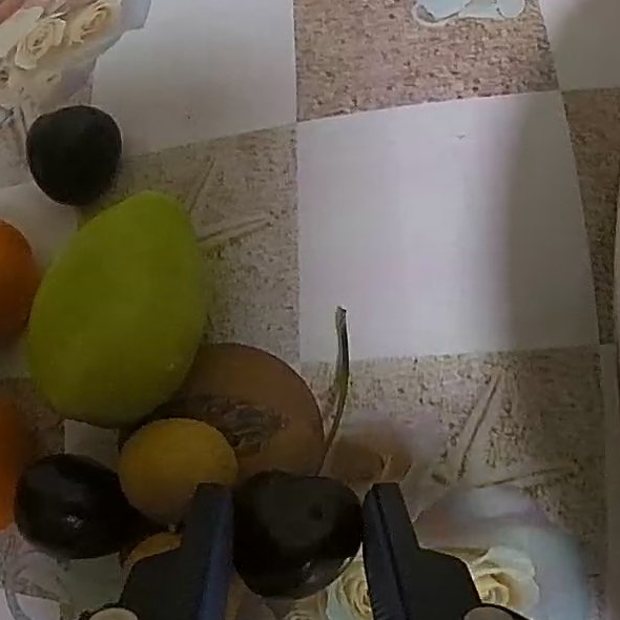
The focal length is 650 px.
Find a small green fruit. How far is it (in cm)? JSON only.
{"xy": [115, 329], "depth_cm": 12.5}
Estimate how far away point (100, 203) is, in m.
0.172
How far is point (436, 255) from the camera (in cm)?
13.8
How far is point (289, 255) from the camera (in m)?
0.150
